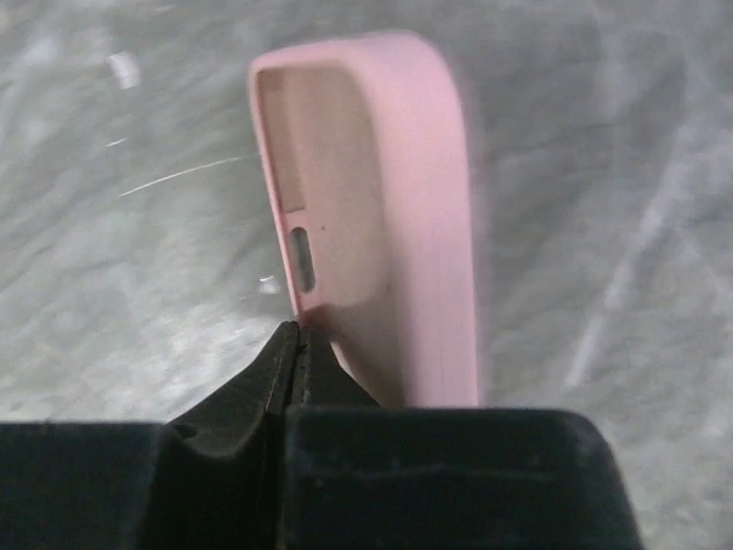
What distance is the spot at (637, 487) from the camera at? Round it. Use a full sentence.
Judging by eye, the spot at (637, 487) is 19 centimetres from the camera.

If I'm looking through this camera, how far away is the spot at (254, 260)? Round it. Use a full sentence.
Relative to the camera, the spot at (254, 260) sits at a depth of 15 centimetres.

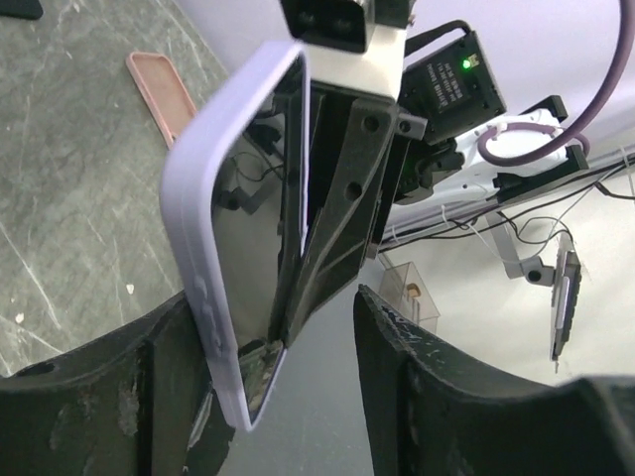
What distance is the spot at (49, 44) from the camera at? Round it. Use a full sentence.
Judging by eye, the spot at (49, 44) is 43 centimetres from the camera.

If I'm looking through this camera, how far away is the spot at (302, 379)? Round it. Use a full sentence.
Relative to the camera, the spot at (302, 379) sits at a depth of 61 centimetres.

